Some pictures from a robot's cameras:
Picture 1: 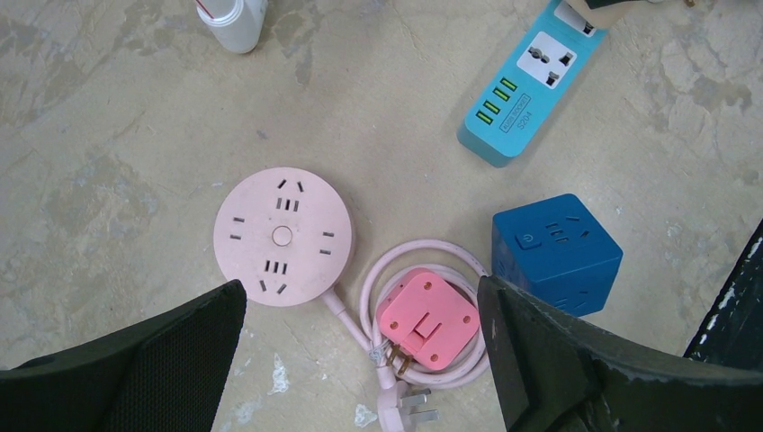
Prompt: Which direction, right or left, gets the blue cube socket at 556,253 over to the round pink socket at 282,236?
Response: left

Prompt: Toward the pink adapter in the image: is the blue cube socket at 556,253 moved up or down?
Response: down

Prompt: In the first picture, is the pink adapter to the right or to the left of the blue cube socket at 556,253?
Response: left

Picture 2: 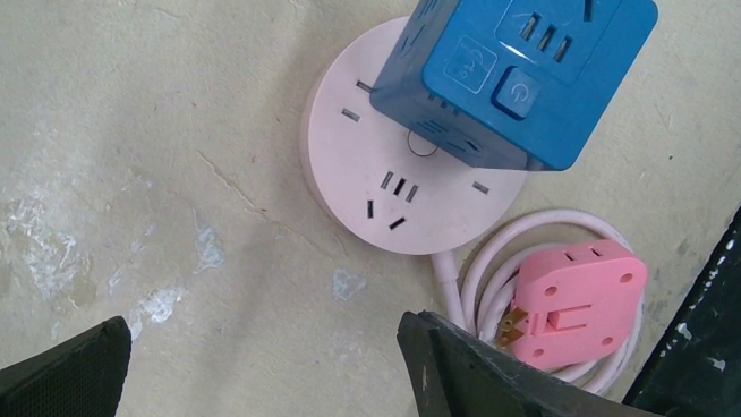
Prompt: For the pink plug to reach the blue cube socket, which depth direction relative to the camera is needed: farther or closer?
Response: closer

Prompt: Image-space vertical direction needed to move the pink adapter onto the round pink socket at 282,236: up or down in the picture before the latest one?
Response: up

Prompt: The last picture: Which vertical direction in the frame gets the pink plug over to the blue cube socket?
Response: up

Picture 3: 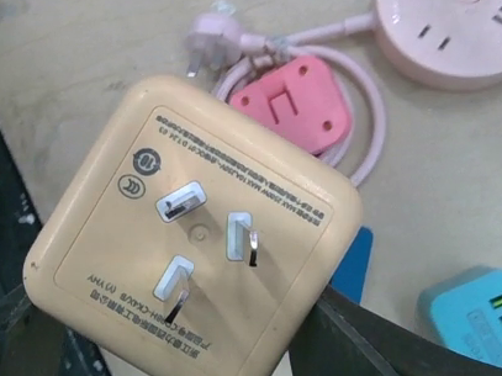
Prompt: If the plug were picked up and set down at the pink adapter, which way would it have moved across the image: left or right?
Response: right

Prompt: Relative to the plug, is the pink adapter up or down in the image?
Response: up

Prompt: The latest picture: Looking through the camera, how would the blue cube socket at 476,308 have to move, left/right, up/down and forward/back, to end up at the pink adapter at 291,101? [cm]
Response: 9 left, 11 up, 4 forward

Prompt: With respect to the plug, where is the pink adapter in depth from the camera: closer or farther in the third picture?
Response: farther

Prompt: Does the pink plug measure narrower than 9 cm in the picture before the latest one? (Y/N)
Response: Y

